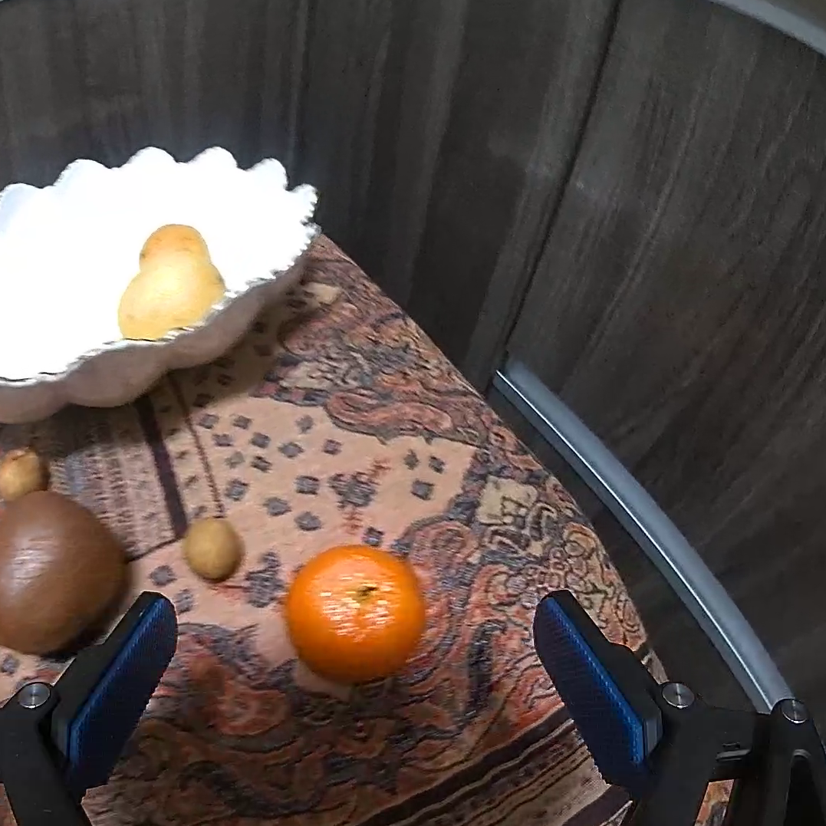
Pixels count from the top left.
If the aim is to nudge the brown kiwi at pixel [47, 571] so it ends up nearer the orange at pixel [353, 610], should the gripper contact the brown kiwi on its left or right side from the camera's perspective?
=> Left
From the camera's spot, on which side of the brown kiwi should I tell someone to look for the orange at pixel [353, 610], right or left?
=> Right
